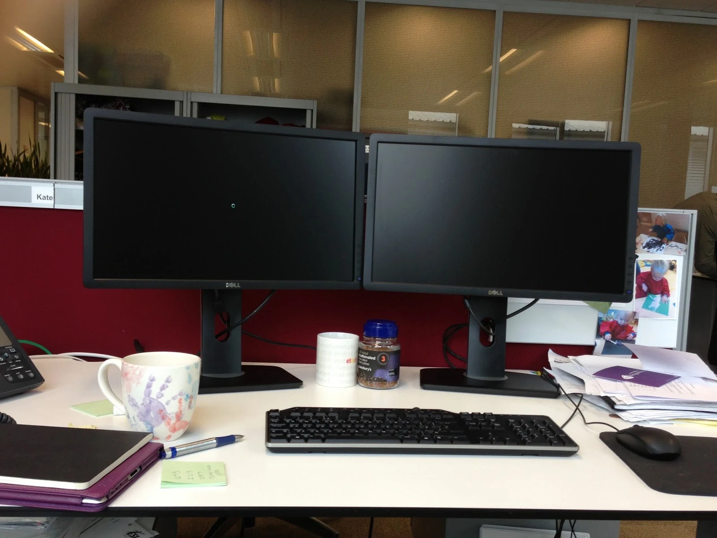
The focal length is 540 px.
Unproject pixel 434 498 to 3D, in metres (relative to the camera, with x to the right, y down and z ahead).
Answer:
(0.08, 0.25, 0.60)

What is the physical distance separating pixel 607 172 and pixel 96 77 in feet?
10.9

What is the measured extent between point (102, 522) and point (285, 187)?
0.65m

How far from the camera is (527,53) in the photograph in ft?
12.0

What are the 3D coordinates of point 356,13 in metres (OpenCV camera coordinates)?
(-0.01, -1.67, 3.55)

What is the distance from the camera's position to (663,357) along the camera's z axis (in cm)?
109

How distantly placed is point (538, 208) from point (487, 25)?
301cm

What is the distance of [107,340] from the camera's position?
1206 millimetres

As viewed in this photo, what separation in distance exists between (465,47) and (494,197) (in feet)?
9.58

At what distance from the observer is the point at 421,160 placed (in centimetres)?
108

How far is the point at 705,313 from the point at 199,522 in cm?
307

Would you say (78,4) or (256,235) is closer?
(256,235)

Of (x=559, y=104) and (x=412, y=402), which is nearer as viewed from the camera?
(x=412, y=402)

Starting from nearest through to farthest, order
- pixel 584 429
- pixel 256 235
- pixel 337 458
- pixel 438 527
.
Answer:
pixel 337 458 → pixel 584 429 → pixel 256 235 → pixel 438 527

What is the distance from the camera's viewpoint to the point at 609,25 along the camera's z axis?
12.1 feet

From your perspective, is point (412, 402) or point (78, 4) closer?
point (412, 402)

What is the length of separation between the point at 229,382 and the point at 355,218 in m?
0.40

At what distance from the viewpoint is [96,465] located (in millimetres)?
589

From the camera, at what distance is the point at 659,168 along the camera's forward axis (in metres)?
3.71

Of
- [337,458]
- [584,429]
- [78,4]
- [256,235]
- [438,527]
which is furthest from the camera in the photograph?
[78,4]

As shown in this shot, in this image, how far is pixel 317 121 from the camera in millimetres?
3553

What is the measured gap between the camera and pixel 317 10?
354 centimetres

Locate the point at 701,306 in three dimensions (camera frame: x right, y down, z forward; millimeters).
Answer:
(2100, 232, 3330)
